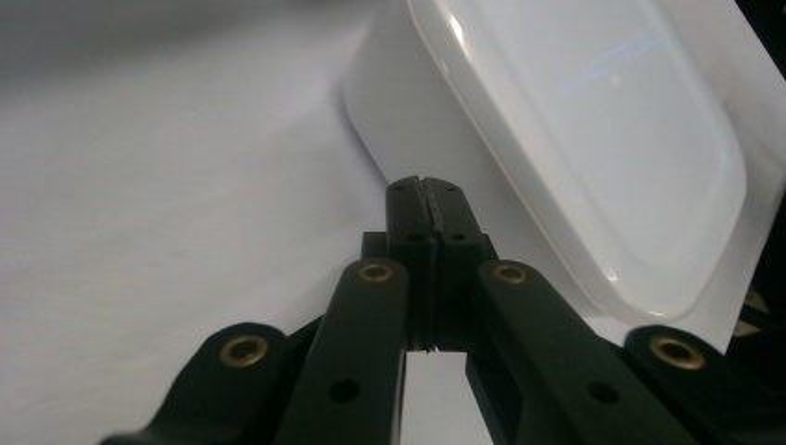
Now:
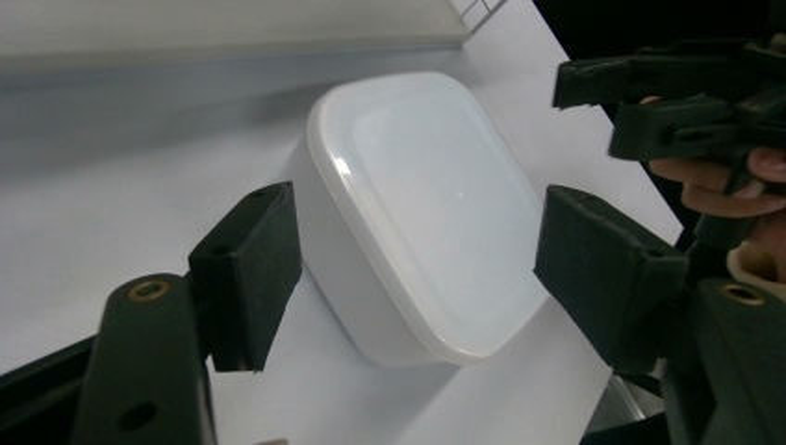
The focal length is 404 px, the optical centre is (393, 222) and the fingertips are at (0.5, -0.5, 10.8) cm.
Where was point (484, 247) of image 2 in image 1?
[654, 156]
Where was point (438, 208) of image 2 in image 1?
[592, 96]
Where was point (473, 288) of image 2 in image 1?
[650, 217]
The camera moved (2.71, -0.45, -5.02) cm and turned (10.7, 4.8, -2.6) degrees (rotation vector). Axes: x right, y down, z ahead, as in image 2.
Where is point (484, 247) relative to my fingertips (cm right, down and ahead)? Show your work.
In image 1: (654, 156)
Lens distortion: small
Without the rotation = (654, 156) rotated by (-10.7, -4.8, 2.6) degrees = (607, 244)
Shift in x = 607 - 484 = 123 px
Pixels from centre = 607 - 393 = 214 px
Depth = (focal length · move right - pixels from centre · move ahead) / shift = (404 · 2.71 - 214 · (-5.02)) / 123 = (1094.84 - (-1074.28)) / 123 = 2169.12 / 123 = 17.6 cm
Right of the camera = (x - centre x) · depth / focal length = (484 - 393) · 17.6 / 404 = 4.0 cm
Down from the camera = (y - centre y) · depth / focal length = (247 - 222) · 17.6 / 404 = 1.1 cm
Offset = (right, down, depth) - fingertips = (4.0, 1.1, 17.6) - (0.5, -0.5, 10.8) = (3.5, 1.6, 6.8) cm
Between the fingers? no
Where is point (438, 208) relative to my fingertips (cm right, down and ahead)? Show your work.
In image 1: (592, 96)
Lens distortion: small
Without the rotation = (592, 96) rotated by (-10.7, -4.8, 2.6) degrees = (549, 186)
Shift in x = 549 - 438 = 111 px
Pixels from centre = 549 - 393 = 156 px
Depth = (focal length · move right - pixels from centre · move ahead) / shift = (404 · 2.71 - 156 · (-5.02)) / 111 = (1094.84 - (-783.12)) / 111 = 1877.96 / 111 = 16.9 cm
Right of the camera = (x - centre x) · depth / focal length = (438 - 393) · 16.9 / 404 = 1.9 cm
Down from the camera = (y - centre y) · depth / focal length = (208 - 222) · 16.9 / 404 = -0.6 cm
Offset = (right, down, depth) - fingertips = (1.9, -0.6, 16.9) - (0.5, -0.5, 10.8) = (1.4, -0.1, 6.1) cm
Between the fingers? no
